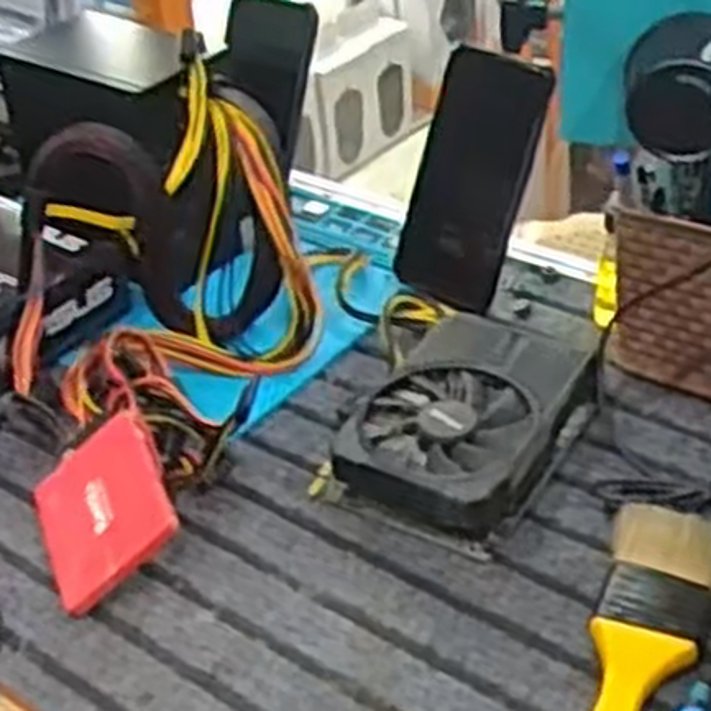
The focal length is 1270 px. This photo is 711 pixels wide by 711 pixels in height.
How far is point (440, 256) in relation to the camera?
87.9cm

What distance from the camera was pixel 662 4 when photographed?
512 millimetres

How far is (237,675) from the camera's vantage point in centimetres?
59.7

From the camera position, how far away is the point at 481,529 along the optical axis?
2.107ft

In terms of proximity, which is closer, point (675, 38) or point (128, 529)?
point (675, 38)

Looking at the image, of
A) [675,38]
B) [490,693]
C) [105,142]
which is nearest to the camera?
[675,38]

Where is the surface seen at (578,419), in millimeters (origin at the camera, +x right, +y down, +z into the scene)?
(125, 36, 718)

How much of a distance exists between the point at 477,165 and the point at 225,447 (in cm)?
28.0

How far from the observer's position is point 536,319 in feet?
2.680

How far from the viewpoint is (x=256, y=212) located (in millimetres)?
782

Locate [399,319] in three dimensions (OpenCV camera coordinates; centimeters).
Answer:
(2.8, -2.3, 79.9)

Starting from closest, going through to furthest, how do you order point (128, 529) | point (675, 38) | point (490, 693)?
point (675, 38)
point (490, 693)
point (128, 529)

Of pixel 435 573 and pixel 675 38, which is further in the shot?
pixel 435 573

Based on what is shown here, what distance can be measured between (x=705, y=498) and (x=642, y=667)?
0.115 m

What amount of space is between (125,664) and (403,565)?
0.472 ft

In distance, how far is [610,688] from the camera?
0.561 metres

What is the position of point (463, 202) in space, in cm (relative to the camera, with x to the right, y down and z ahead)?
(7.5, -10.5, 87.5)

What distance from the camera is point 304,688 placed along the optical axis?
58.8 cm

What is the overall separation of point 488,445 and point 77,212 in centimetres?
29.7

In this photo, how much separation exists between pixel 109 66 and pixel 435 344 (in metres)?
0.443

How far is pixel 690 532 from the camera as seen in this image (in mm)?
624

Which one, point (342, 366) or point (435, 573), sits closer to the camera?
point (435, 573)

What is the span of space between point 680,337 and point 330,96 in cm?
68.3
